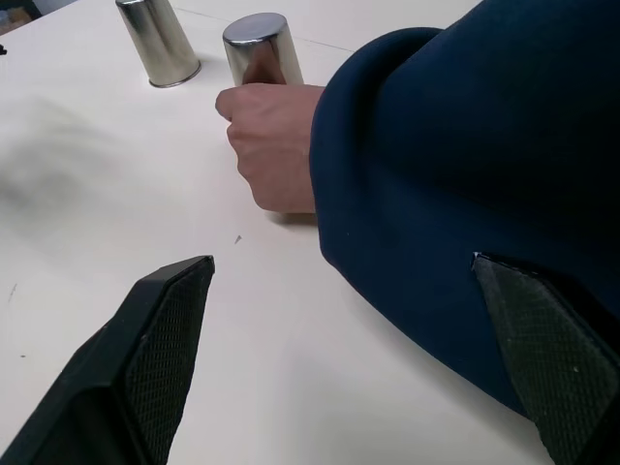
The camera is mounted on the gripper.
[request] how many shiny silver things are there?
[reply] there are two of them.
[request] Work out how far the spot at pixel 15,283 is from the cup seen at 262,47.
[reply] About 0.233 m.
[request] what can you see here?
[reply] there's a white surface with two metal cylinders that look like upside-down cups, a person's hand and arm in a navy sleeve, and two black gripper fingers.
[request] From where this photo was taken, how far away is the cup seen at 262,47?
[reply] About 0.263 m from the camera.
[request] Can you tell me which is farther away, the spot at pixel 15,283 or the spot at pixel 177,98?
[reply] The farther one is the spot at pixel 177,98.
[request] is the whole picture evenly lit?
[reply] no, the white surface is bright but there are soft shadows on it and the right side is quite dark.
